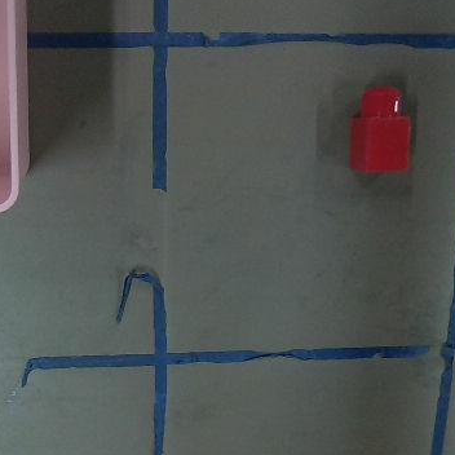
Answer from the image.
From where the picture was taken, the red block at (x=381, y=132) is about 41 cm away.
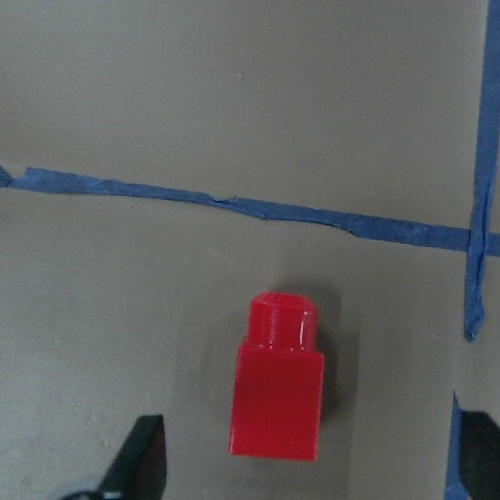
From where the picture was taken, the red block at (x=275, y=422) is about 17 cm away.
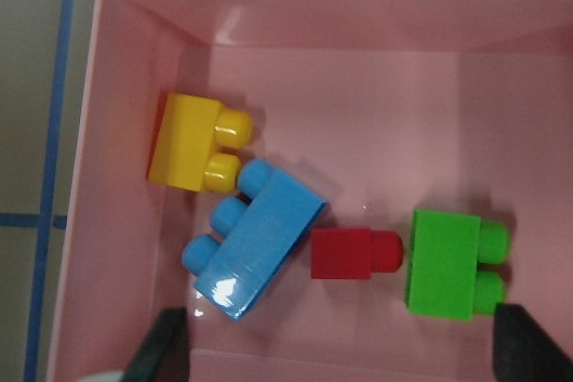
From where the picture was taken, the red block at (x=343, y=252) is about 32 cm away.
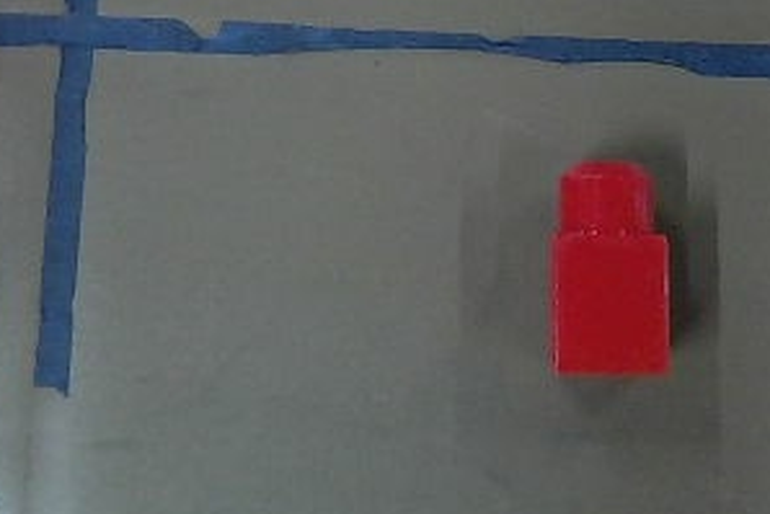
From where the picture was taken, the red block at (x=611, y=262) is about 32 cm away.
